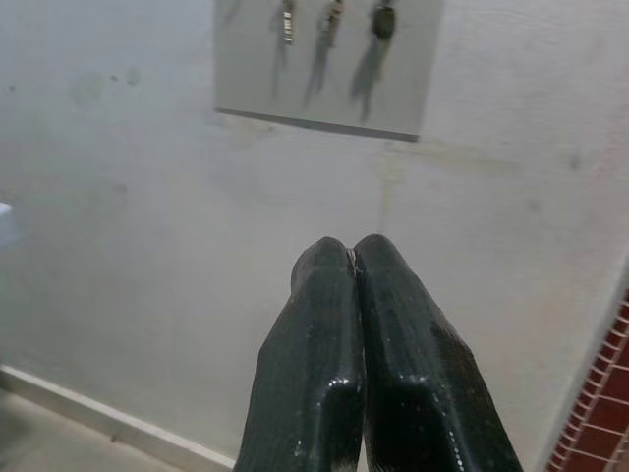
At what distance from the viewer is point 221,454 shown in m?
0.90

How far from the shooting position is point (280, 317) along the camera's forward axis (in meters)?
0.07

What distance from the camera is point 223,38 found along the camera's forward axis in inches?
21.36

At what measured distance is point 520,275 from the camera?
1.733 feet

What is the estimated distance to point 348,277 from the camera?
77mm

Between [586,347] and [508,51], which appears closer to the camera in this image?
[508,51]

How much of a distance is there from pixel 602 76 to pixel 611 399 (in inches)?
15.78

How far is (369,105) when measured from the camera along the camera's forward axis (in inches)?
19.93

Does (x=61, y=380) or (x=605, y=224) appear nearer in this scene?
(x=605, y=224)

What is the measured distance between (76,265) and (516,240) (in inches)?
32.91

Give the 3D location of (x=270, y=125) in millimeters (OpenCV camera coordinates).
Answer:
(-62, -153, 568)

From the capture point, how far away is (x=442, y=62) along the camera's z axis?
46.2 centimetres

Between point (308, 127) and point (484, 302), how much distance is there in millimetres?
343

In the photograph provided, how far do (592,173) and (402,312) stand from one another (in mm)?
502

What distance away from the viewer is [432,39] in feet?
1.49

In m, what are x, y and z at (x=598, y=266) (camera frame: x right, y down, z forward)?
(0.349, 0.041, 0.493)

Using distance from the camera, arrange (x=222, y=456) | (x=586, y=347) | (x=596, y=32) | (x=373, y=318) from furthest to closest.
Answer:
1. (x=222, y=456)
2. (x=586, y=347)
3. (x=596, y=32)
4. (x=373, y=318)

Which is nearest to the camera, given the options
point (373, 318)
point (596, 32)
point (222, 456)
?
point (373, 318)

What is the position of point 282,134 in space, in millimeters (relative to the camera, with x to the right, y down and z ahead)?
(-45, -140, 567)

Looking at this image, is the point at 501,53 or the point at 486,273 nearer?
the point at 501,53

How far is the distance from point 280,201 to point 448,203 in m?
0.24

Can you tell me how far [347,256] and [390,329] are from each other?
0.03 meters

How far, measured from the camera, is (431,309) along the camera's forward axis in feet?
0.23
